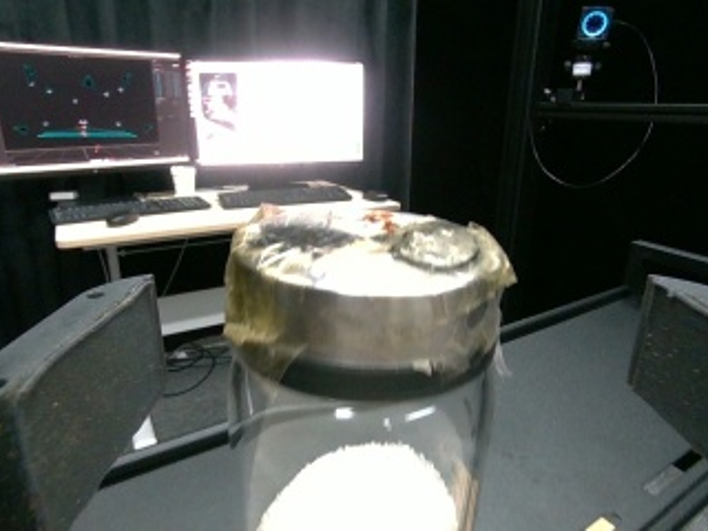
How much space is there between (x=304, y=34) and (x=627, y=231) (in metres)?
1.626

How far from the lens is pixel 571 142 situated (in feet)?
3.941

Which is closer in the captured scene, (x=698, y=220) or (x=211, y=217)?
(x=698, y=220)

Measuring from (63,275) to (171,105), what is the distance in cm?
82.9

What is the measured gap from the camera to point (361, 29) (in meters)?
2.194

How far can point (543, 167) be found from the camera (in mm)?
1257

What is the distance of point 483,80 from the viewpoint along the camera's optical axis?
1.245 metres

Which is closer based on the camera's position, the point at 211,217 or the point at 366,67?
the point at 211,217

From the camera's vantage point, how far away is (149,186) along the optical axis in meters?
1.929

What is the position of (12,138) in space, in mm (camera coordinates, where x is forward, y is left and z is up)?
(1615, 1169, 435)

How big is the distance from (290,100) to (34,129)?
922 mm

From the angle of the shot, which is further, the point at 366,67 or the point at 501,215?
the point at 366,67

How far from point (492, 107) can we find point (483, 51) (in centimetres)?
13.9

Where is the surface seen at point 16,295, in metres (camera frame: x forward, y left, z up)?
(1.905, 1.361, -0.120)

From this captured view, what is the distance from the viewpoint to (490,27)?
1.199 m

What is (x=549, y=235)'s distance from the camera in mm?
1286

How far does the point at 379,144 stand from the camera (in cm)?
225.2
